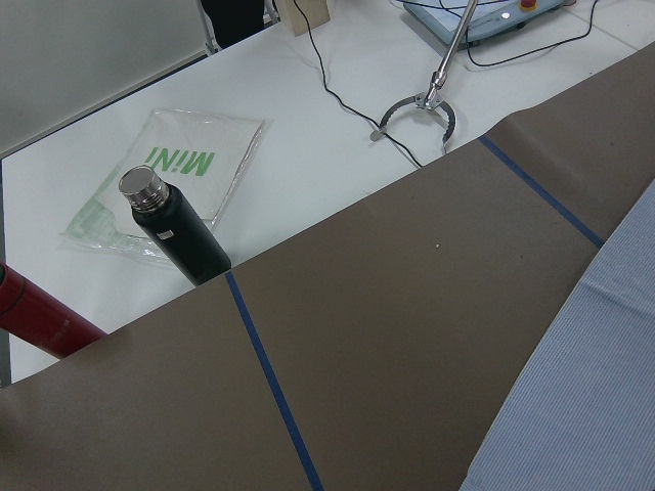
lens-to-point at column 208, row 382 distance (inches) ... 22.0
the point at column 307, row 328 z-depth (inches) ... 22.3
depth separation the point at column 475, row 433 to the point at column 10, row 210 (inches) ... 20.1
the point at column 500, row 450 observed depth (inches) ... 17.7
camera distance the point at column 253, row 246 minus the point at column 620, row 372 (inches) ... 12.9
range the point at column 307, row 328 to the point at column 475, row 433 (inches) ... 8.4
